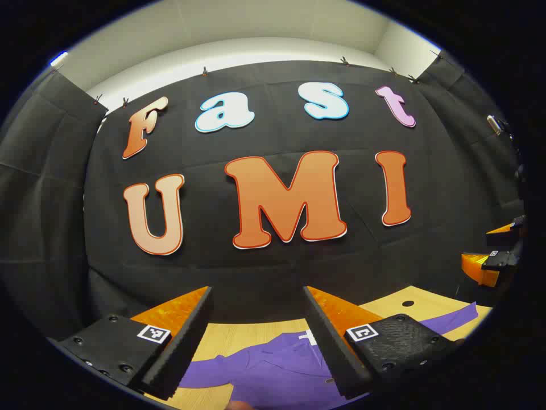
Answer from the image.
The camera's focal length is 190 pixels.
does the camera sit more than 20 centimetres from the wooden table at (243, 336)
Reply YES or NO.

YES

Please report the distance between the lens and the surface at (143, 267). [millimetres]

581

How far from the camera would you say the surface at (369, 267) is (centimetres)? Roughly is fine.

63

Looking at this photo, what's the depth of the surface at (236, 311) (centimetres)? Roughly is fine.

60

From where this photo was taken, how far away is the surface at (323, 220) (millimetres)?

596

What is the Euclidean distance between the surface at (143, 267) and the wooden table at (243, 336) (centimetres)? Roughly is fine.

52

